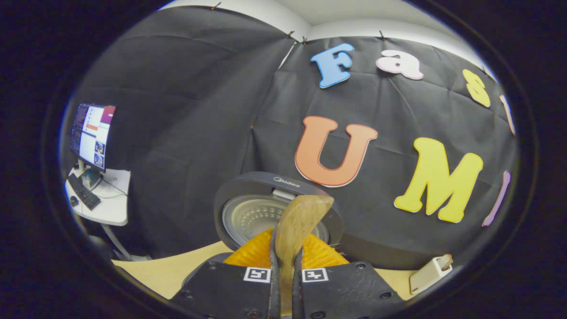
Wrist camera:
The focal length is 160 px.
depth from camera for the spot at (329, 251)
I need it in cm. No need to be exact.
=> 9cm
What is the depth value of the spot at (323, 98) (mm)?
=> 714mm
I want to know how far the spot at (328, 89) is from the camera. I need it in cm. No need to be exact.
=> 70cm
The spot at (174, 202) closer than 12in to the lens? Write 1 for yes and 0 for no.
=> 0
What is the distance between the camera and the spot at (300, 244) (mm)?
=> 89mm
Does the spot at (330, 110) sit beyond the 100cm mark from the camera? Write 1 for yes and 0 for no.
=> 0
